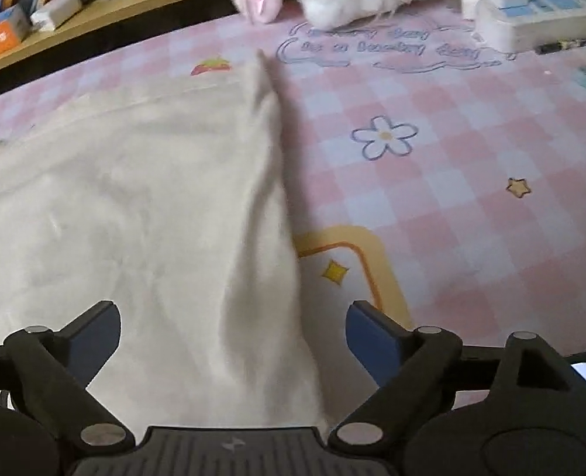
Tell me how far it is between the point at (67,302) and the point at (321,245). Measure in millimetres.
152 mm
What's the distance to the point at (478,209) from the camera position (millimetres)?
232 mm
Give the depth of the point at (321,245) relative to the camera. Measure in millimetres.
235 mm
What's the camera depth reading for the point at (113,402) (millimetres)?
194 mm
